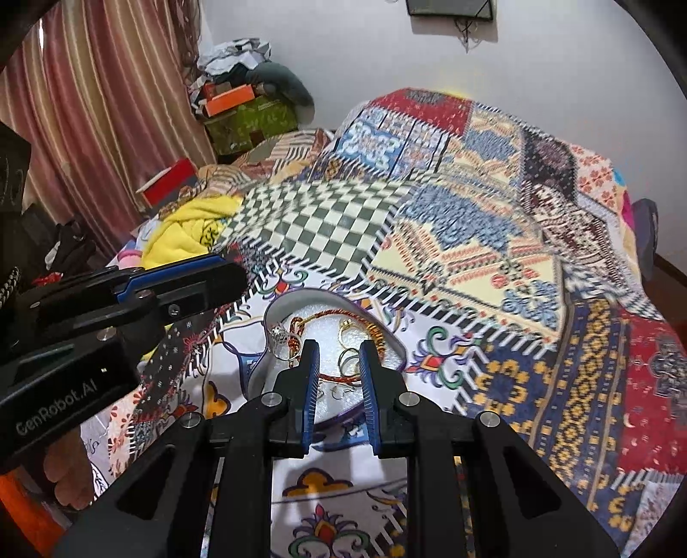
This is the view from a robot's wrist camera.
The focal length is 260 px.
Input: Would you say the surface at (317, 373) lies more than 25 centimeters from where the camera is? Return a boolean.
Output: false
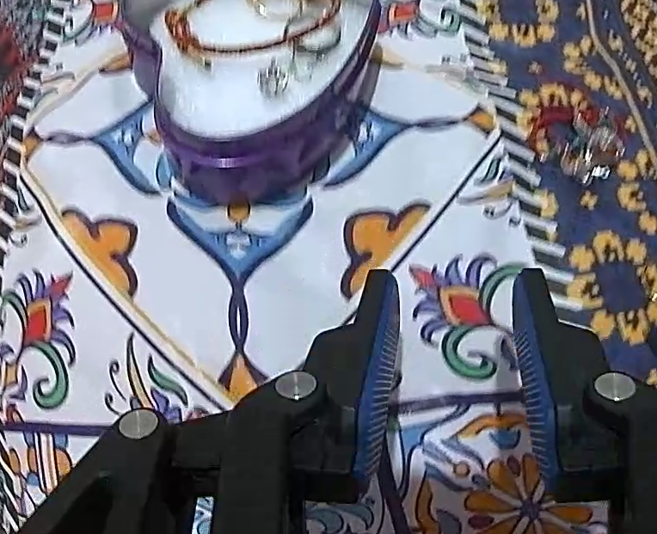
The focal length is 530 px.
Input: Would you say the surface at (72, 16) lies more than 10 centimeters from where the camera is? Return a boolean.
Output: true
